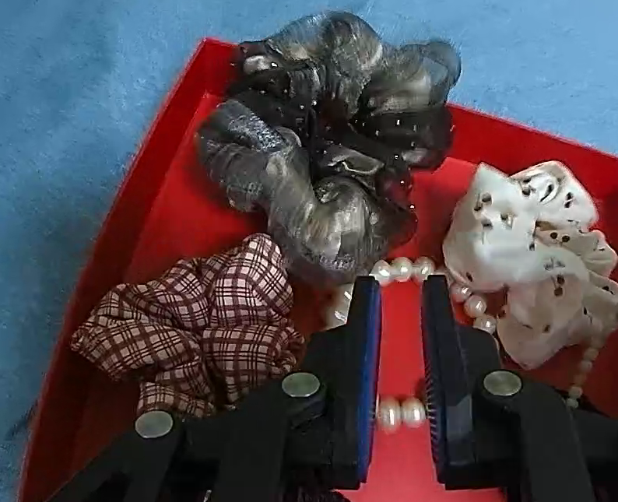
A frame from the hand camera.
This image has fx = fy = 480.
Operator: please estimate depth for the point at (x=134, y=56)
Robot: Relative to the camera, the point at (x=134, y=56) sits at a depth of 22.4 centimetres.
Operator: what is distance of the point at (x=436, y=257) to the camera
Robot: Measured from the camera, the point at (x=436, y=257) is 19.4 centimetres away.
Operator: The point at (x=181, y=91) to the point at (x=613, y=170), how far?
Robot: The segment joining the point at (x=181, y=91) and the point at (x=613, y=170) has a length of 20.9 centimetres.
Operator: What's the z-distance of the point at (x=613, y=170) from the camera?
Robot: The camera sees the point at (x=613, y=170) at a depth of 20.3 centimetres.
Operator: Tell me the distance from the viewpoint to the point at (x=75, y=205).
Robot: In this image, the depth of the point at (x=75, y=205) is roughly 18.7 centimetres.
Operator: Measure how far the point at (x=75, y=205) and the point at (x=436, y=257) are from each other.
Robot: Measured in 3D, the distance from the point at (x=75, y=205) to the point at (x=436, y=257) is 15.4 centimetres.
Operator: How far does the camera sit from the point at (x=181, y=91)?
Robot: The z-distance from the camera to the point at (x=181, y=91) is 18.3 centimetres.
